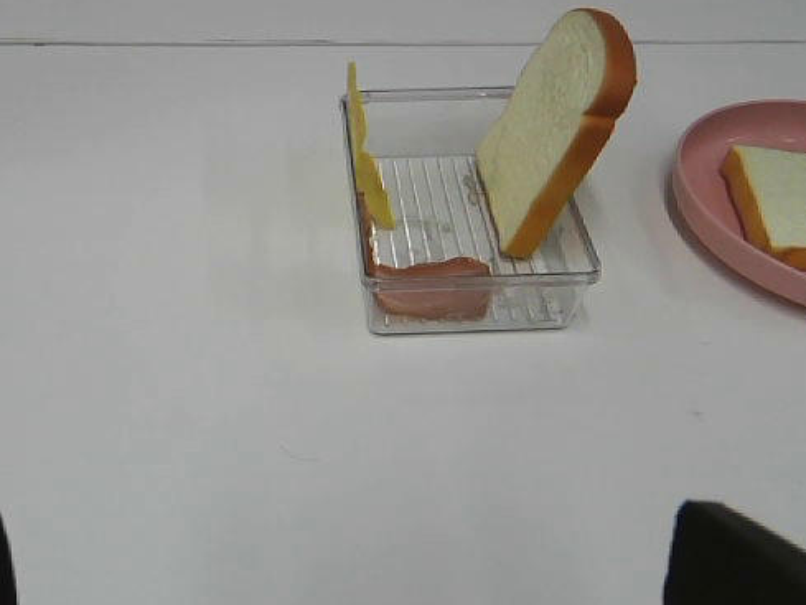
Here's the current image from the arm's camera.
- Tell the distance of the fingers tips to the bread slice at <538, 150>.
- 41.9 cm
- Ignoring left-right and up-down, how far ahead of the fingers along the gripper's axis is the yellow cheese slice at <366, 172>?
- 42.7 cm
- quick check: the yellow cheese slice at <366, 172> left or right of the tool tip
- right
